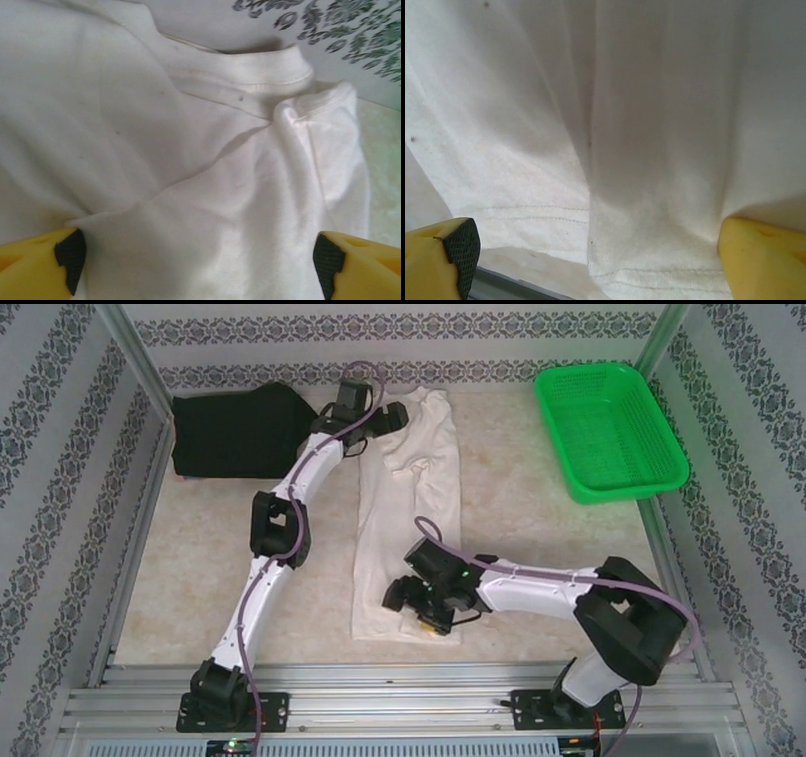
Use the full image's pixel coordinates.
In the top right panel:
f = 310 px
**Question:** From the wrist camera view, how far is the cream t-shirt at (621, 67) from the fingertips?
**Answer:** 0.05 m

